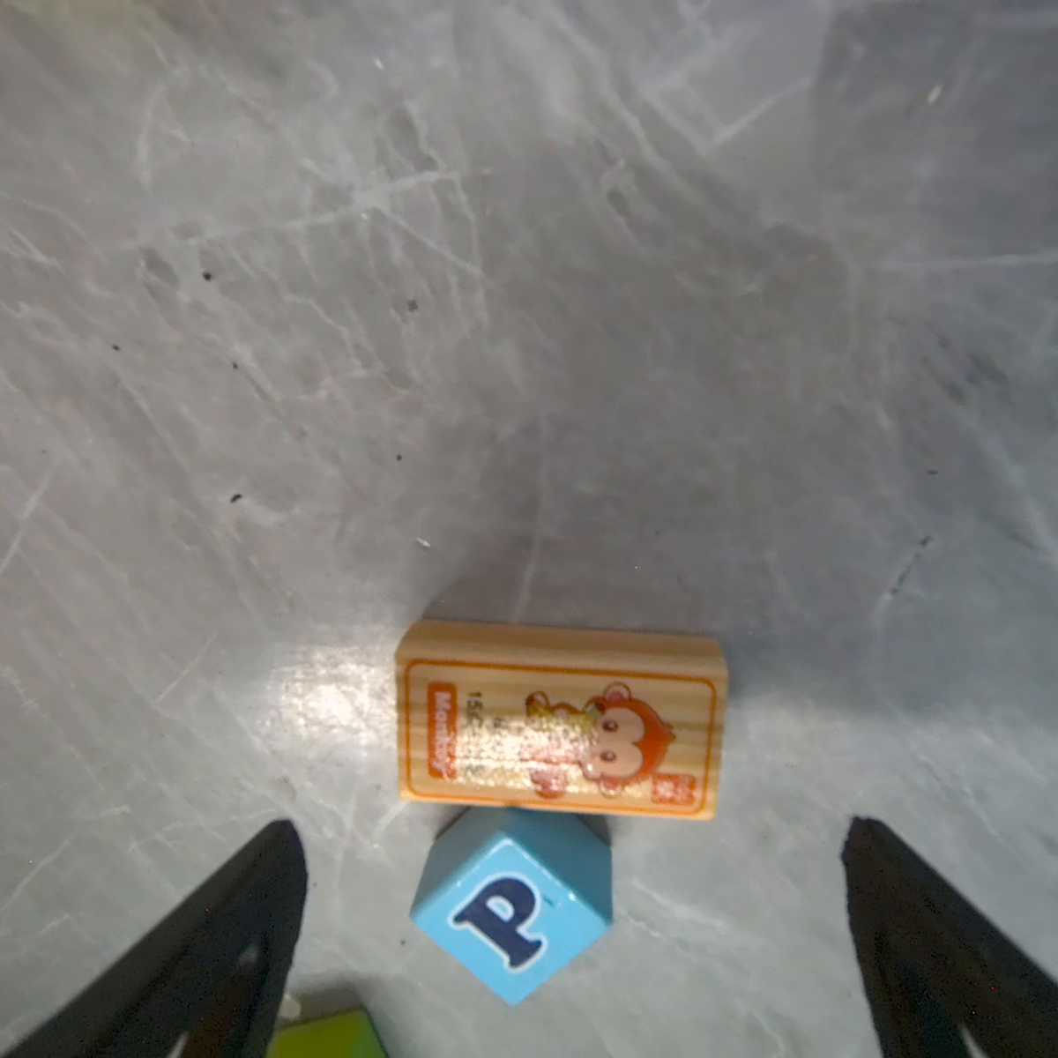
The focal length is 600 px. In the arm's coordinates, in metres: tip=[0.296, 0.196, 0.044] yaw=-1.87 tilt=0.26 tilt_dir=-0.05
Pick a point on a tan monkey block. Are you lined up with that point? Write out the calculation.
Tan monkey block: pixel (560, 724)
Going straight down, the gripper lands at: (574, 782)
Error right in the picture ≈ -0.002 m
Error up in the picture ≈ 0.011 m
Picture right, in the arm's axes = (cos(yaw), sin(yaw)) = (cos(-1.87), sin(-1.87)) = (-0.295, -0.956)
Picture up, in the arm's axes = (-sin(yaw), cos(yaw)) = (0.956, -0.295)
Move = error right · picture right + error up · picture up = -0.002 · (-0.295, -0.956) + 0.011 · (0.956, -0.295) = (0.011, -0.001) m
Goal = tip + move = (0.296, 0.196) + (0.011, -0.001) = (0.307, 0.195) m
Length of the move = √(0.011² + (-0.001)²) = 0.011 m
Lined up (within 0.02 m)? 0.011 < 0.02, so yes
